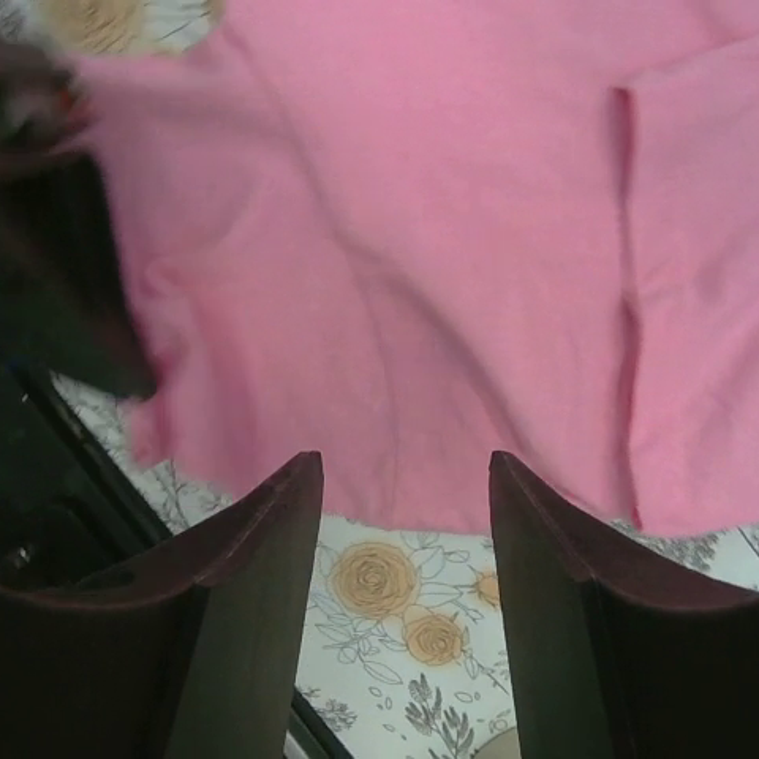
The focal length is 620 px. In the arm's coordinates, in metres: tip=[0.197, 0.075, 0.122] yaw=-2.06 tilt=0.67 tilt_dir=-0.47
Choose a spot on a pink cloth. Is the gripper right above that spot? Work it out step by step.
Pink cloth: at (593, 237)
Spot straight below the gripper: (414, 377)
Error right in the image ≈ 0.071 m
Error up in the image ≈ 0.057 m
Image right, in the arm's axes = (cos(yaw), sin(yaw)) = (cos(-2.06), sin(-2.06)) = (-0.470, -0.883)
Image up, in the arm's axes = (-sin(yaw), cos(yaw)) = (0.883, -0.470)
Move = error right × image right + error up × image up = 0.071 × (-0.470, -0.883) + 0.057 × (0.883, -0.470) = (0.017, -0.089) m
Goal = tip + move = (0.197, 0.075) + (0.017, -0.089) = (0.214, -0.014) m
Distance to move = √(0.017² + (-0.089)²) = 0.091 m
Lined up (within 0.02 m)? 0.091 ≥ 0.02, so no
